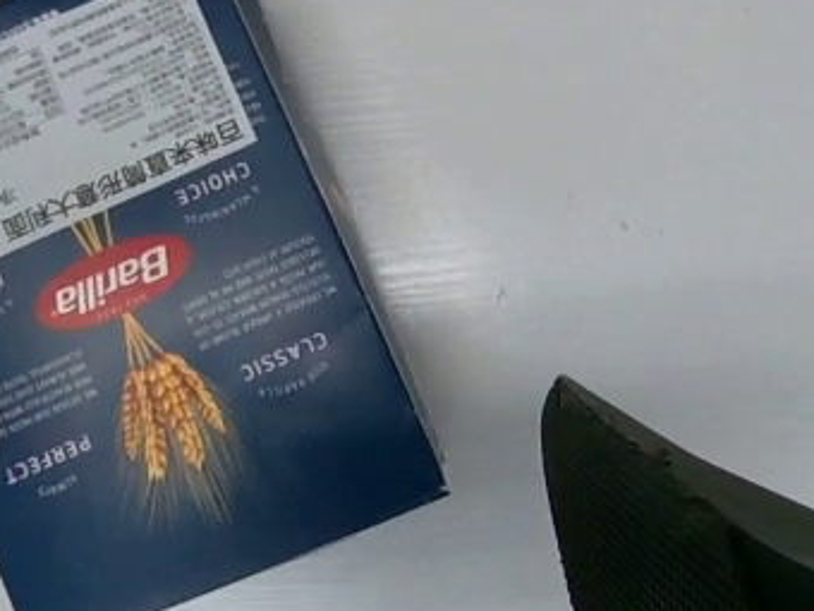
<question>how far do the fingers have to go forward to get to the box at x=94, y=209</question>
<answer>12 centimetres.</answer>
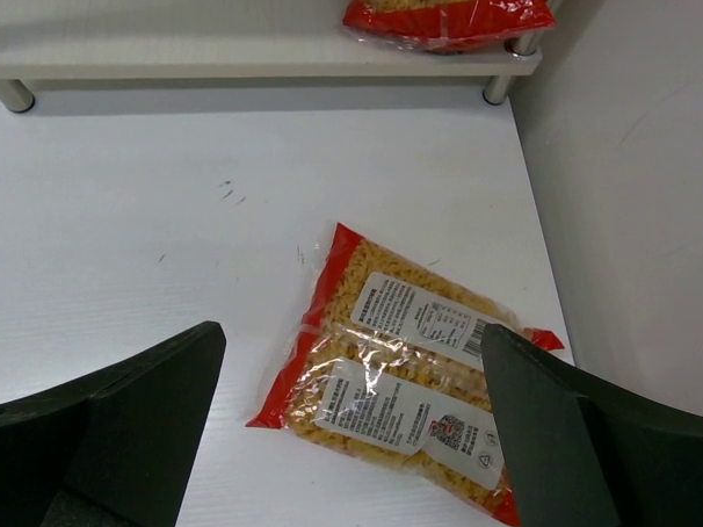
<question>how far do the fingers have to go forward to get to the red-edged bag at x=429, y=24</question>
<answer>31 centimetres.</answer>
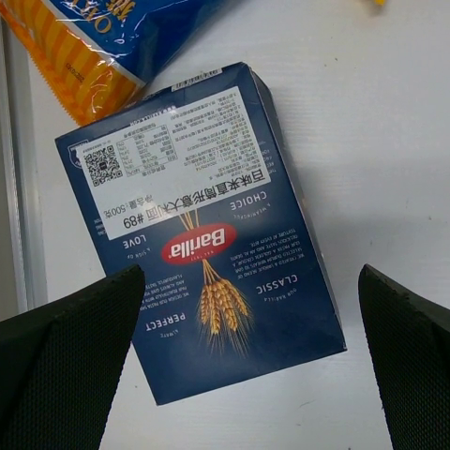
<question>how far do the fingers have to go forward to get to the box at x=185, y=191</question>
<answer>9 centimetres.</answer>
